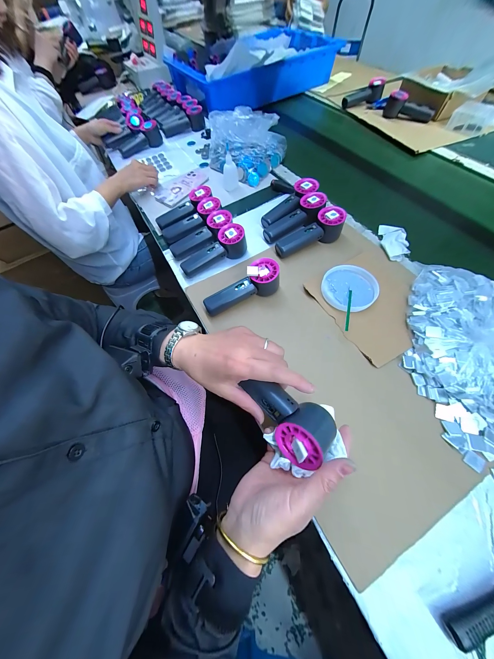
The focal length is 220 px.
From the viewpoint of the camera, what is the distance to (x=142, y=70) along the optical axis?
101.0cm

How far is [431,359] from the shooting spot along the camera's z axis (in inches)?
13.29

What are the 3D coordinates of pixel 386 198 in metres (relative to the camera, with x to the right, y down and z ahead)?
(0.400, -0.373, 0.623)

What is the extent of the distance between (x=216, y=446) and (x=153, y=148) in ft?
3.17

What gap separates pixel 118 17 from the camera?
59.69 inches

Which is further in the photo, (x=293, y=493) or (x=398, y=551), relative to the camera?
(x=398, y=551)

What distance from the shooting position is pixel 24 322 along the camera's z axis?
6.79 inches

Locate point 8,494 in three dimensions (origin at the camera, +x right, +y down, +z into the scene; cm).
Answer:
(-13.8, 9.6, 12.2)

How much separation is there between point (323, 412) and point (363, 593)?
19.9 centimetres

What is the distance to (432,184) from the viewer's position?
0.68 meters

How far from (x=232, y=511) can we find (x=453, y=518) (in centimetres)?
27.3

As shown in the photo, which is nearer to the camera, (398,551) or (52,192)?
(398,551)

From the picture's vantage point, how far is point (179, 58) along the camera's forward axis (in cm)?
88.0

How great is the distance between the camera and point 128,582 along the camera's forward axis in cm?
14.5

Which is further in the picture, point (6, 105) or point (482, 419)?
point (6, 105)

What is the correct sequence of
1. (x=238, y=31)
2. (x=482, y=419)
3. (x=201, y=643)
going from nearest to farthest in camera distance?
(x=201, y=643)
(x=482, y=419)
(x=238, y=31)

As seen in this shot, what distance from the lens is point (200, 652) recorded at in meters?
0.18

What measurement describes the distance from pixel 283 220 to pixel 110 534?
55.6 cm

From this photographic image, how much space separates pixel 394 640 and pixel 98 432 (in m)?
0.37

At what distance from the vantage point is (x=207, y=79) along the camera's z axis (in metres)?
0.79

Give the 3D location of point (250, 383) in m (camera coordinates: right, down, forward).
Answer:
(0.005, 0.070, 0.274)

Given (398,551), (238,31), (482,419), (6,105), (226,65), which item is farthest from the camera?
(238,31)

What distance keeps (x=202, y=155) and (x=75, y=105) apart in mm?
972
